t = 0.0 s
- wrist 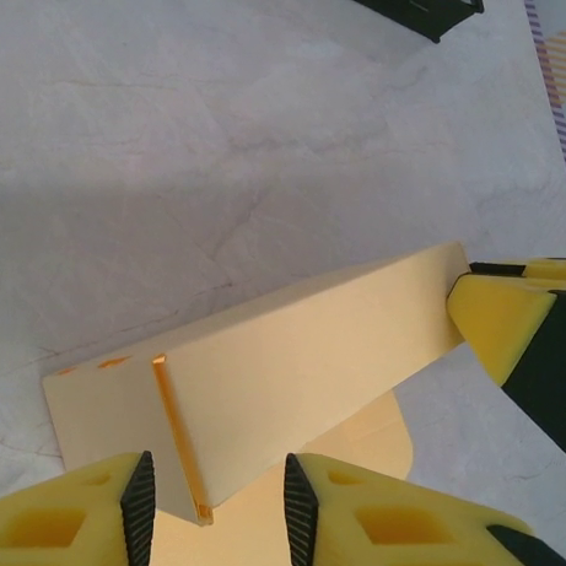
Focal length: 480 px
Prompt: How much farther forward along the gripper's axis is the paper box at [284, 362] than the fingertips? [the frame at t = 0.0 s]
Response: 43 millimeters.

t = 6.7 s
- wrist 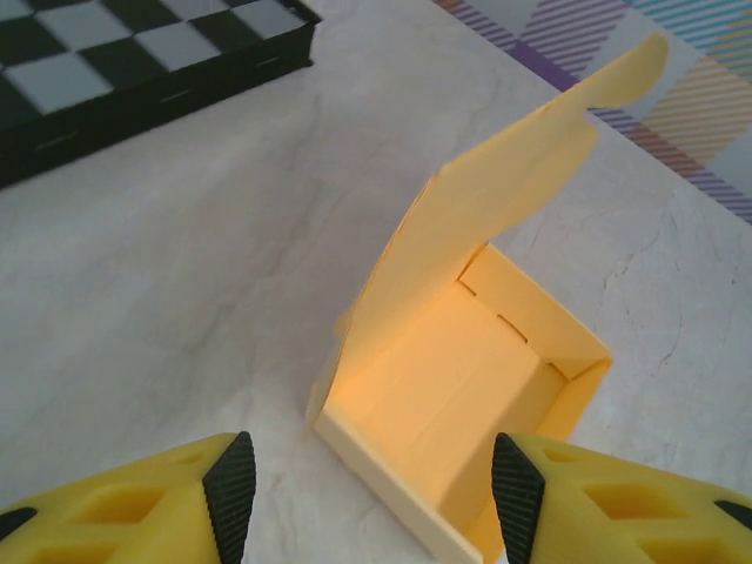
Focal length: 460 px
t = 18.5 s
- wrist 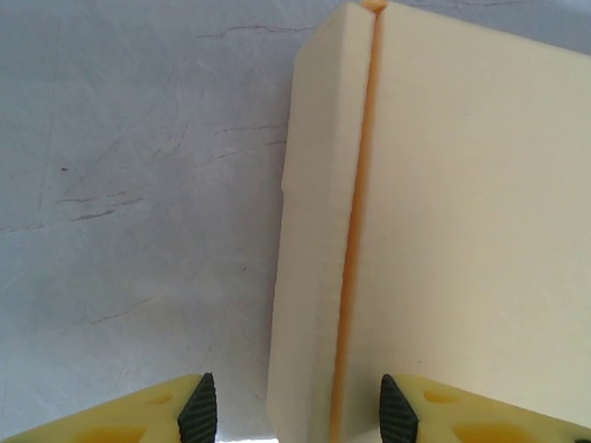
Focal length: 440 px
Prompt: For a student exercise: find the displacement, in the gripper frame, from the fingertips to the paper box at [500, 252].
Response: Right by 49 millimeters, then up by 22 millimeters, then forward by 24 millimeters.

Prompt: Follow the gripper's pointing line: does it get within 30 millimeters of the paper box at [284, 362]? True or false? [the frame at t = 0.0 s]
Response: True.

